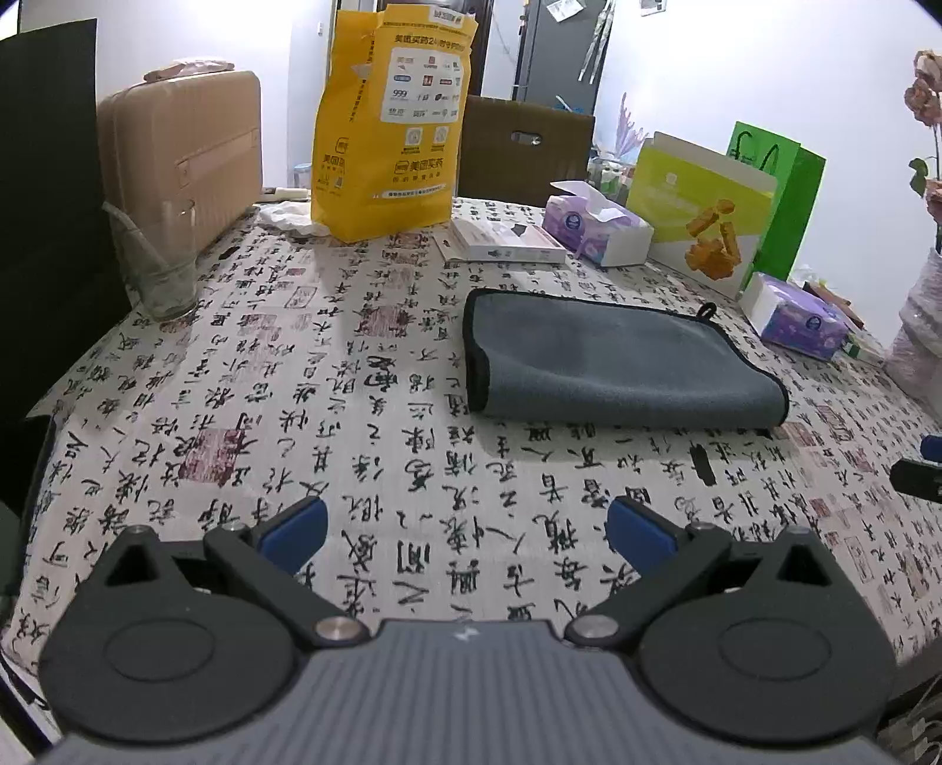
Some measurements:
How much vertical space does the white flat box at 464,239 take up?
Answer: about 2.3 centimeters
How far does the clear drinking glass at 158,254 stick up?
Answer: about 10.2 centimeters
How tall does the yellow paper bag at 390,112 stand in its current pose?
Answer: about 29.1 centimeters
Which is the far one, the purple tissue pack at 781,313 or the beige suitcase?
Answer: the purple tissue pack
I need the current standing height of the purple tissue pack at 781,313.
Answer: about 6.9 centimeters
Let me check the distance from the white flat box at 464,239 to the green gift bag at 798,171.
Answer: about 53.7 centimeters
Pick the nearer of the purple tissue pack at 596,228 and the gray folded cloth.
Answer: the gray folded cloth
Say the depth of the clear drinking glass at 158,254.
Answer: about 32.7 centimeters
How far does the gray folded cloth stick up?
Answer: about 3.5 centimeters
